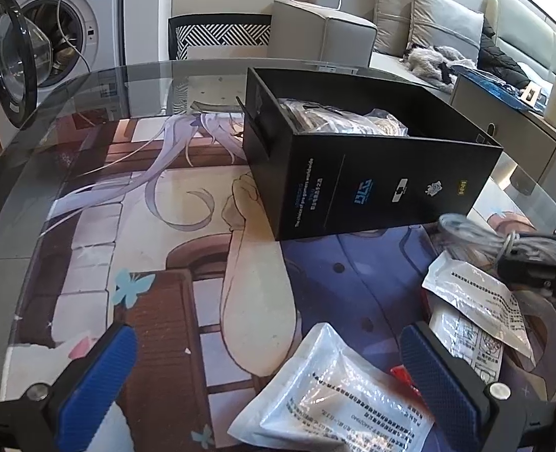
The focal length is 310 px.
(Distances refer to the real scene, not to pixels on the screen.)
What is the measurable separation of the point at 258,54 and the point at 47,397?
1765 millimetres

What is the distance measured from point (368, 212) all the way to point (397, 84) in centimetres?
14.8

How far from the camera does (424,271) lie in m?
0.191

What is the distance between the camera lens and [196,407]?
0.117 metres

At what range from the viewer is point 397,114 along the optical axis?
27.8cm

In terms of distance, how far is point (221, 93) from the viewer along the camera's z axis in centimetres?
38.2

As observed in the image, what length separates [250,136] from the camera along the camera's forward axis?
0.787ft

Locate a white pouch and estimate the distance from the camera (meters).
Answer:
(338,414), 0.114 meters

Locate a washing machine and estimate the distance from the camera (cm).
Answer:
(52, 26), 71.6 cm

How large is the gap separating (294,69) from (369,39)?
829mm

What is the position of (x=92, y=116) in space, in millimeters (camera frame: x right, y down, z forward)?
(-219, -132, 308)

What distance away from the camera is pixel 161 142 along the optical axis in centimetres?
26.9

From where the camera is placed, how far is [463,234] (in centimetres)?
19.5

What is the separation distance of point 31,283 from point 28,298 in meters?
0.011

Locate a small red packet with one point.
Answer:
(407, 379)

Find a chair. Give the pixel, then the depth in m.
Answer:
(221, 39), 1.417 m

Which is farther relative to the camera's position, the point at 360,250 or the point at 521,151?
the point at 521,151

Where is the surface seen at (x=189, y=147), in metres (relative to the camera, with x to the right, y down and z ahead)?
(-0.079, -0.071, 0.267)

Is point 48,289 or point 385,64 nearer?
point 48,289

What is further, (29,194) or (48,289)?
(29,194)

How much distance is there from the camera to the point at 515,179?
0.335 metres
